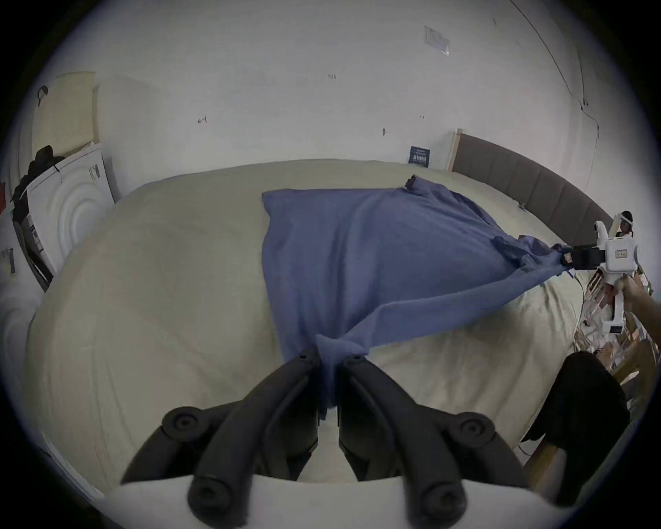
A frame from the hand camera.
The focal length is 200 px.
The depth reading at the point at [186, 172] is 77 cm.
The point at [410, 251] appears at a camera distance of 30 cm.
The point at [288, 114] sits 77 cm from the camera.
